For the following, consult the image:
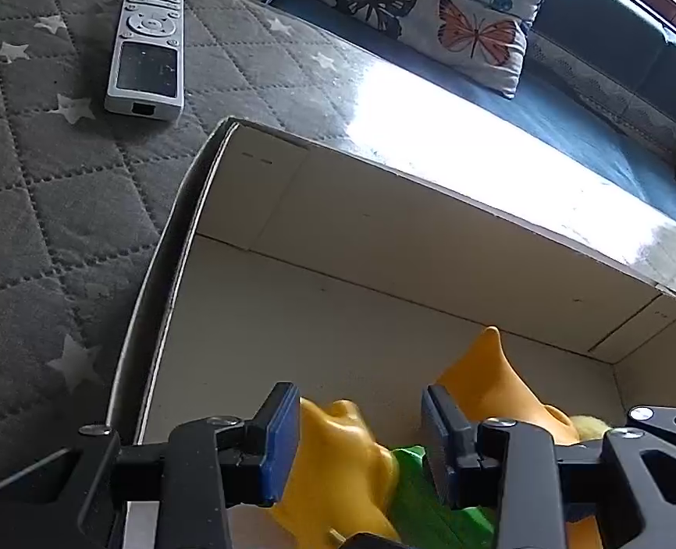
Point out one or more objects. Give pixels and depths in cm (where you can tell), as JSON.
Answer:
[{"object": "blue sofa", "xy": [632, 76], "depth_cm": 163.2}, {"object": "green toy", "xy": [429, 505]}, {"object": "open cardboard box", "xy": [203, 209]}, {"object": "white remote", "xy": [146, 45], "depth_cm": 32.1}]

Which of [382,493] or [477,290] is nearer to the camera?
[382,493]

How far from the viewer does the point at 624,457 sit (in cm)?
8.2

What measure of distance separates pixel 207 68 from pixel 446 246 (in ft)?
0.684

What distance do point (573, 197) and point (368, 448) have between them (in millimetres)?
364

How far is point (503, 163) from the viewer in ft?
1.451

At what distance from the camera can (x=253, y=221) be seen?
24.6 cm

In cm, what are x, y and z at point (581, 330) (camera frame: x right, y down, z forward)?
(13.7, 3.2, 30.5)

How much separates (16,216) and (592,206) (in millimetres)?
438

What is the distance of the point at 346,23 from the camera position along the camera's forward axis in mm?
1289

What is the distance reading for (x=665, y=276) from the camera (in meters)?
0.454

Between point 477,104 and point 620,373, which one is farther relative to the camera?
point 477,104

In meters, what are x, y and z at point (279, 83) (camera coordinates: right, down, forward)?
(-0.041, -0.130, 0.380)

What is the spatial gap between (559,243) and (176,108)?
8.38 inches

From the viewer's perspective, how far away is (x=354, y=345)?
257 millimetres

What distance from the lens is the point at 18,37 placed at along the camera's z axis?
30.2 centimetres

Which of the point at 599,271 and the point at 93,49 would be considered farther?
the point at 93,49

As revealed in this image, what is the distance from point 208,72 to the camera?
35.7 centimetres
